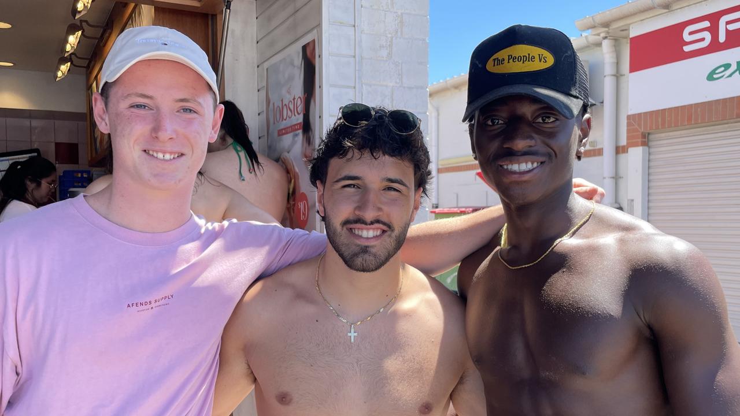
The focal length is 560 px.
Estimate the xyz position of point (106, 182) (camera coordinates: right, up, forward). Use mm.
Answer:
(-1324, 129, 2816)

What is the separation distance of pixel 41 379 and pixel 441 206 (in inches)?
624

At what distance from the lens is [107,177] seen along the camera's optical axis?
9.37ft

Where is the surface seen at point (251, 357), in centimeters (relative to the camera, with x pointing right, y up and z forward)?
(-44, -55, 206)

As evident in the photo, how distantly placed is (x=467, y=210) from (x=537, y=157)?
213 inches

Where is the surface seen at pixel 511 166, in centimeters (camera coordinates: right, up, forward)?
(44, 13, 173)

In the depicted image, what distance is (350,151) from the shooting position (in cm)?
226

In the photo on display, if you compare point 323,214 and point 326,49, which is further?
point 326,49

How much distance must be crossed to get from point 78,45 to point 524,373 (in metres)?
6.98

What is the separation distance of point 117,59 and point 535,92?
4.17 ft

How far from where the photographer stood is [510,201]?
5.94 feet

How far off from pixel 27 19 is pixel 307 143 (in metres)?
4.06

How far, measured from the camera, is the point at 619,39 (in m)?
10.2

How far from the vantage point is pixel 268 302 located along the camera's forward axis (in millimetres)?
2119

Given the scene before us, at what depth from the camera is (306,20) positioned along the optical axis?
3.64 meters

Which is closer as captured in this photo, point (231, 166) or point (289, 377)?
point (289, 377)

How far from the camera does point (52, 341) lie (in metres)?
1.50

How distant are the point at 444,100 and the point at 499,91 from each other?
14466 mm

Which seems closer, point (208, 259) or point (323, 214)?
point (208, 259)

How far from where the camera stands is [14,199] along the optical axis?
4867 millimetres

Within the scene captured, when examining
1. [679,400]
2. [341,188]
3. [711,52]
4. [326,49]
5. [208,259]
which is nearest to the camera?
[679,400]

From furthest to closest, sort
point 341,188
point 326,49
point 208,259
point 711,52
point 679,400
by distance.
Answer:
point 711,52 → point 326,49 → point 341,188 → point 208,259 → point 679,400

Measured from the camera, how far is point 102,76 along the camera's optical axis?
1772mm
